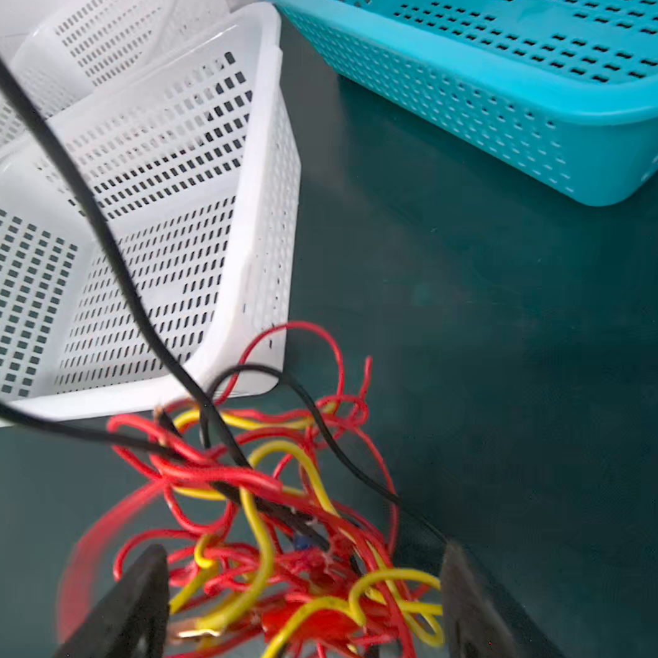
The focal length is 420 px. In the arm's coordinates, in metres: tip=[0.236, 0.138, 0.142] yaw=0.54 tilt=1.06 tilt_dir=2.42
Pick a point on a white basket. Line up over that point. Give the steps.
White basket: at (181, 144)
Spot straight below the gripper: (396, 576)
Offset right in the image ≈ -0.161 m
Offset up in the image ≈ 0.315 m
Image right, in the arm's axes = (cos(yaw), sin(yaw)) = (cos(0.54), sin(0.54)) = (0.858, 0.514)
Image up, in the arm's axes = (-sin(yaw), cos(yaw)) = (-0.514, 0.858)
Move = offset right × image right + offset up × image up = -0.161 × (0.858, 0.514) + 0.315 × (-0.514, 0.858) = (-0.300, 0.188) m
Goal = tip + move = (0.236, 0.138) + (-0.300, 0.188) = (-0.064, 0.326) m
Distance to move = √((-0.300)² + 0.188²) = 0.354 m
Already lined up (within 0.02 m)? 0.354 ≥ 0.02, so no
